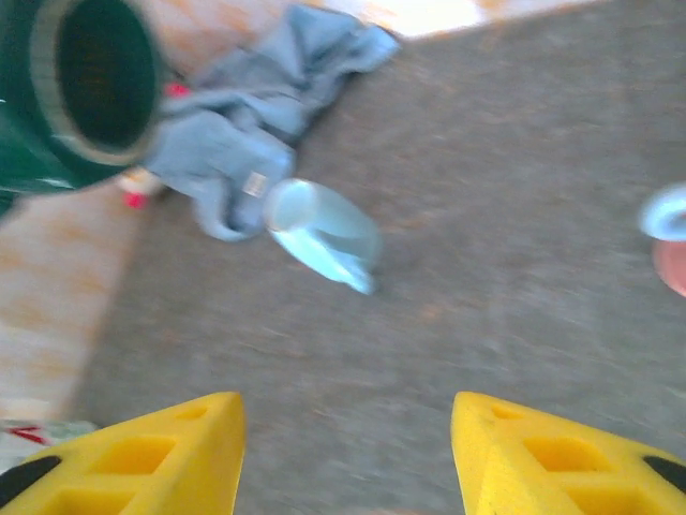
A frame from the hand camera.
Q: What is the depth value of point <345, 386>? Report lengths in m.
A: 0.414 m or so.
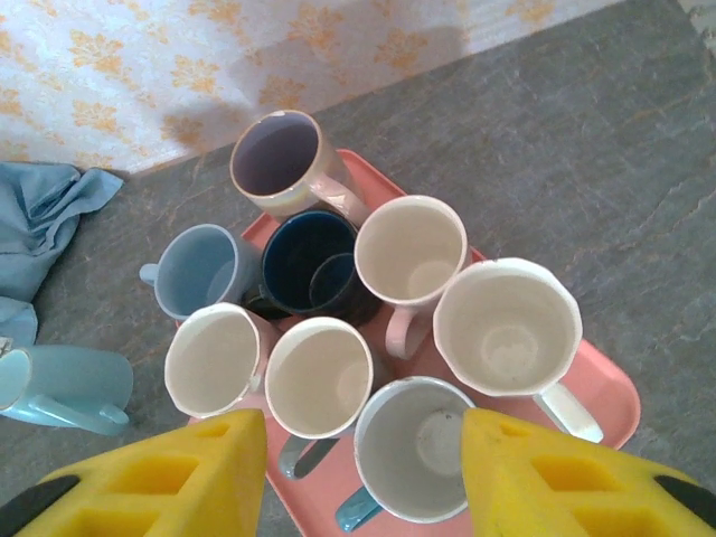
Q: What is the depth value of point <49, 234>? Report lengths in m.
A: 0.577 m or so.
